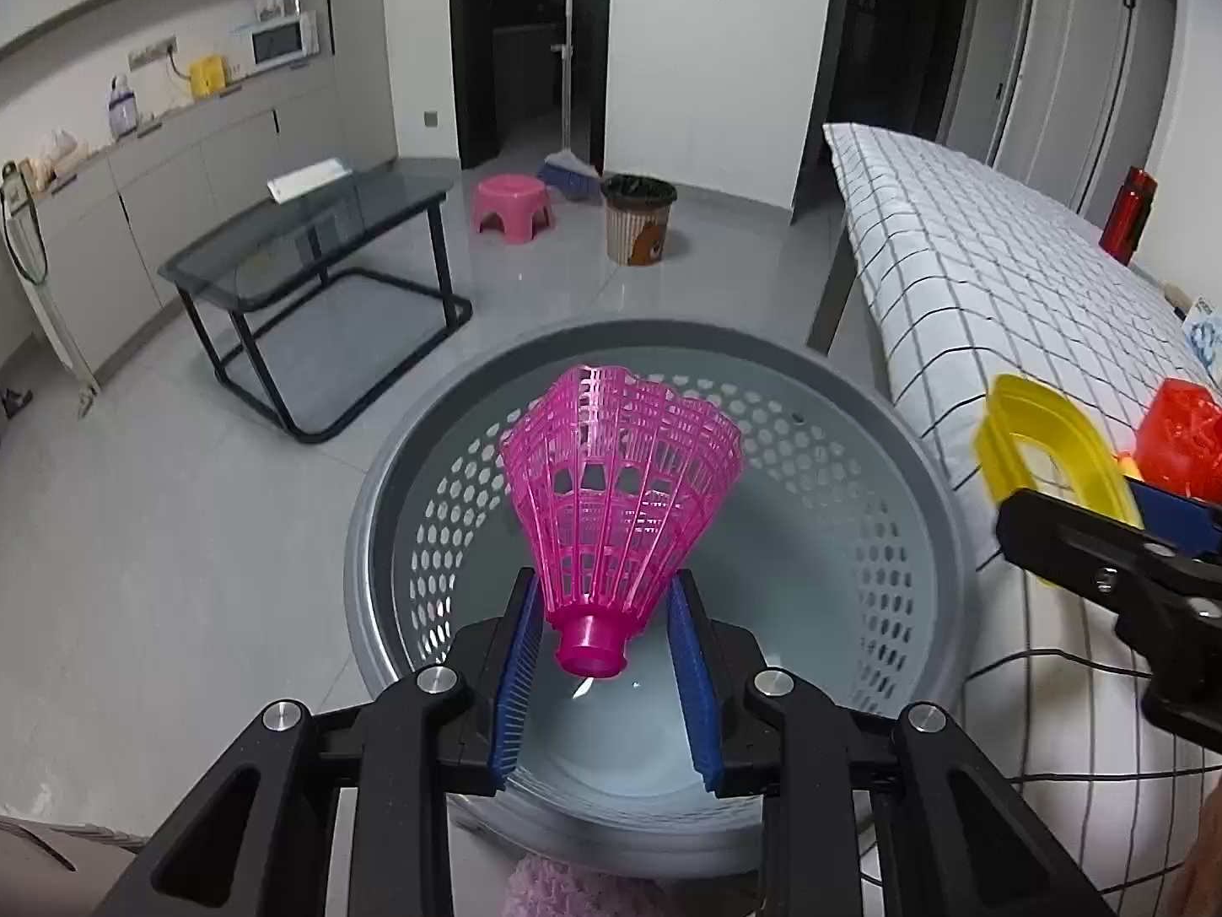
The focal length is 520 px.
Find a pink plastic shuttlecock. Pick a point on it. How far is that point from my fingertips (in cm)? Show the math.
Where the fingertips would meet: pixel (605, 588), depth ~ 13.1 cm
Pink plastic shuttlecock: pixel (618, 488), depth ~ 11.8 cm
Ahead = object depth - fingertip depth = 11.8 - 13.1 = -1.3 cm
Right of the fingertips ~ 0.3 cm
Down from the fingertips ~ -2.7 cm
Straight-line distance = sqrt(ahead**2 + right**2 + down**2) = sqrt((-1.3)**2 + 0.3**2 + (-2.7)**2) = 3.0 cm
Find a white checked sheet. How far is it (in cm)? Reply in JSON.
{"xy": [985, 269], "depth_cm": 32.9}
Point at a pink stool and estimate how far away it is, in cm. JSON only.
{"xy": [513, 197], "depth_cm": 170.7}
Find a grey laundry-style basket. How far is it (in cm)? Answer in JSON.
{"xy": [894, 432], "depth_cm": 22.6}
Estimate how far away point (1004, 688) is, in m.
0.129
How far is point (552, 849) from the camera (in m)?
0.113
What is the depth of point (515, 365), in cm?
26.2
